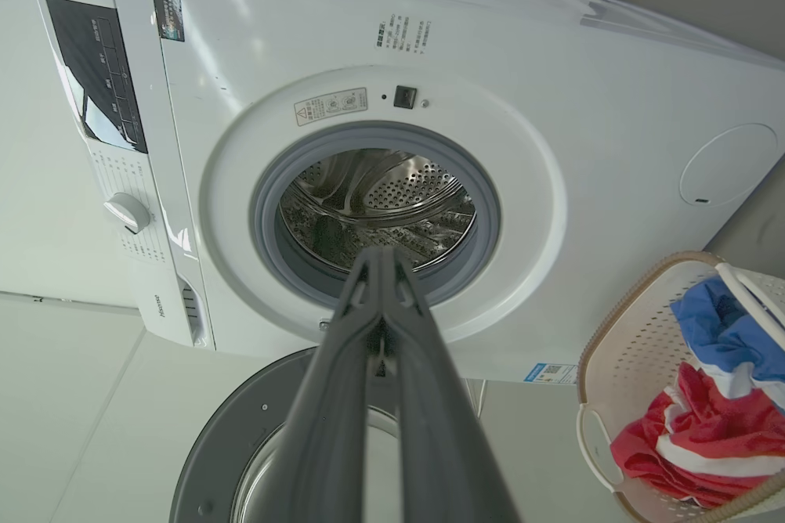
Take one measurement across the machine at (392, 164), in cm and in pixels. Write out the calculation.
Real size ≈ 80.7 cm
Edge pixels: (82, 134), (744, 198)
Size in the image = √((744 − 82)² + (198 − 134)²) = 665 px
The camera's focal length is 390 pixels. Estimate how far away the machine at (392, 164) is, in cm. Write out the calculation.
Depth = focal length × real size / size in the image = 390 × 80.7 / 665 = 47.3 cm
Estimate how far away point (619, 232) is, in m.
0.511
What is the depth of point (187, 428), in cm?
117.9
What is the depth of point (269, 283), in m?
0.608
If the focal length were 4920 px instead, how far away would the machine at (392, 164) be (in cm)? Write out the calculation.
Depth = focal length × real size / size in the image = 4920 × 80.7 / 665 = 597.1 cm
